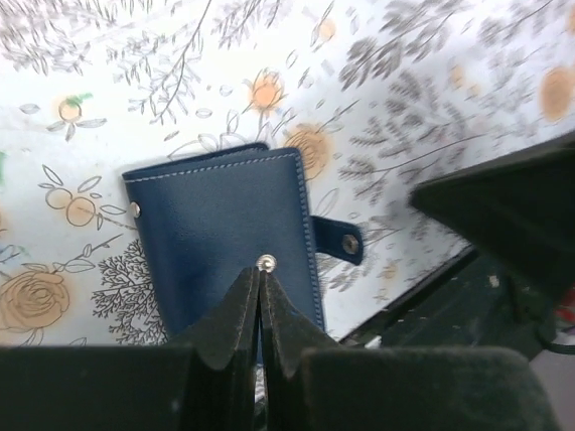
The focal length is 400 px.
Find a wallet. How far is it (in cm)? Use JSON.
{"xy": [216, 213], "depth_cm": 17.6}
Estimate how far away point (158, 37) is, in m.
0.171
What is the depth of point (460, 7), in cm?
24.0
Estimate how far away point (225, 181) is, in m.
0.174
